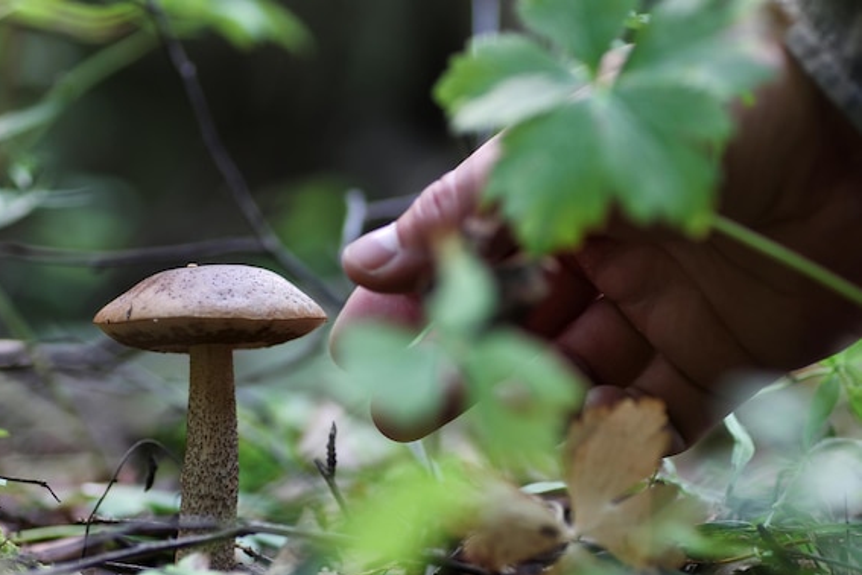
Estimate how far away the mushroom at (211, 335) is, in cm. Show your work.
Endpoints: (214, 264), (214, 520)
Actual size ≈ 7.8 cm
Size in the image = 520 − 264 = 256 px
Focal length ≈ 1960 px
Depth = focal length × actual size / size in the image = 1960 × 7.8 / 256 = 59.7 cm
